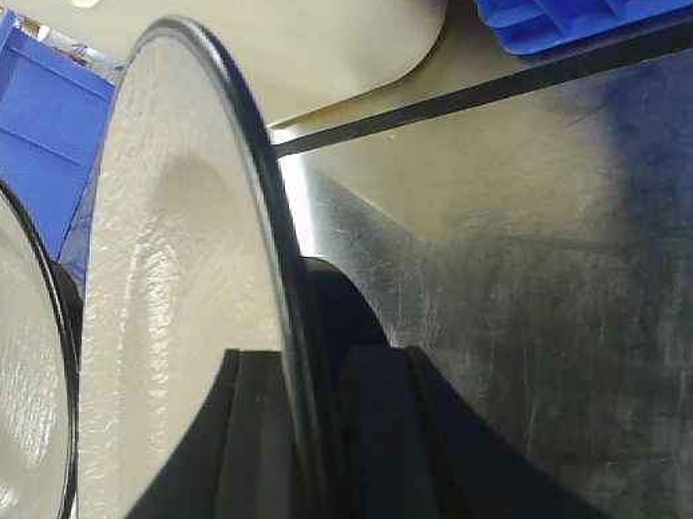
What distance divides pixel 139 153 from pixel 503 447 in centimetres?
16.4

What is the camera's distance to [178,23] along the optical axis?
0.442 feet

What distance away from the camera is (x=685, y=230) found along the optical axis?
287 millimetres

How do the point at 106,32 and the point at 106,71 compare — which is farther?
the point at 106,71

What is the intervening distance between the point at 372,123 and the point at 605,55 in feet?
0.557

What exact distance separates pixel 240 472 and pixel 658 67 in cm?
31.5

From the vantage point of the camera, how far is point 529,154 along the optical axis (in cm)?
36.3

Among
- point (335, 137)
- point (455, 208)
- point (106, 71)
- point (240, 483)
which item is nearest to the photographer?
point (240, 483)

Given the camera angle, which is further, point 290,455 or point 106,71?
point 106,71

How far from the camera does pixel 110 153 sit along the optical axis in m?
0.228

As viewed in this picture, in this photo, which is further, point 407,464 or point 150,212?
point 150,212

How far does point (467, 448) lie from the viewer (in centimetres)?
8.8

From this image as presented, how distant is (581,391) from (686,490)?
0.054 m

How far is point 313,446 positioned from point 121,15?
39.9 centimetres

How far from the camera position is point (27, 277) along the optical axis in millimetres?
311

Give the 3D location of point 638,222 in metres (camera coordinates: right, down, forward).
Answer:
(0.130, -0.017, 0.304)

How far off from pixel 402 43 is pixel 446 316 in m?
0.193

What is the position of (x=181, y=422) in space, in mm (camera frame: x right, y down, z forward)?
(-53, 52, 216)

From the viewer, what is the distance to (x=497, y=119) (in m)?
0.389

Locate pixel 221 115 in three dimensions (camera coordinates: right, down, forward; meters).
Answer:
(-0.031, -0.036, 0.161)

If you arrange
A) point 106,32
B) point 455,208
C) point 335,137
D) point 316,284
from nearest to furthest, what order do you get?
point 316,284 < point 455,208 < point 106,32 < point 335,137

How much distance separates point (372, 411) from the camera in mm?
99

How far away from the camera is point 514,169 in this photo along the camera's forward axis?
1.200ft
